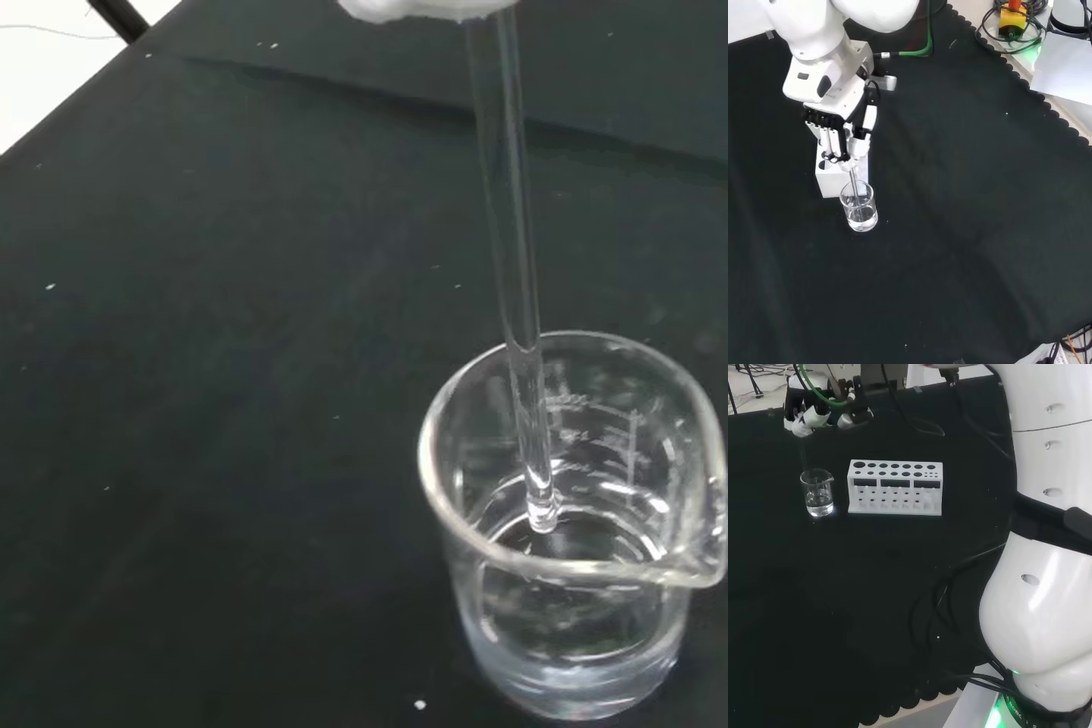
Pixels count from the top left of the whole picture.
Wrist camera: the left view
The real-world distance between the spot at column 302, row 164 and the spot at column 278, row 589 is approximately two hundred twenty-four millimetres.
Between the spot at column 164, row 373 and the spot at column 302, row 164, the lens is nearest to the spot at column 164, row 373.
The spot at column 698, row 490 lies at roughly two hundred twelve millimetres from the camera.
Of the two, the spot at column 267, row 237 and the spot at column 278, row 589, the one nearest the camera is the spot at column 278, row 589.
